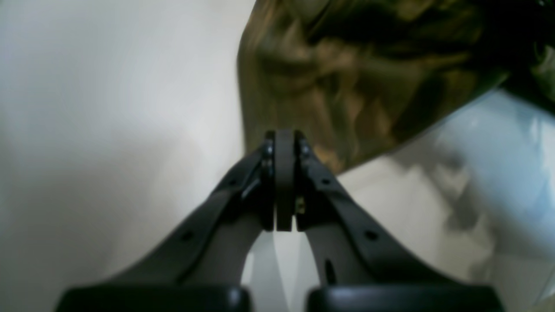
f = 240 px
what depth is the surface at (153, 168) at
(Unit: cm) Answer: 18.3 cm
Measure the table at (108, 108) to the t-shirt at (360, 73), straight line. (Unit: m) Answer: 0.201 m
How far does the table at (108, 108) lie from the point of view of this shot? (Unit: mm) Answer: 190 mm
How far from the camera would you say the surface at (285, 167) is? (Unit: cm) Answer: 9.9 cm
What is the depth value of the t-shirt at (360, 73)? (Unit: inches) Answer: 6.9 in
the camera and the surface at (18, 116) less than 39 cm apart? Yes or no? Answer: yes
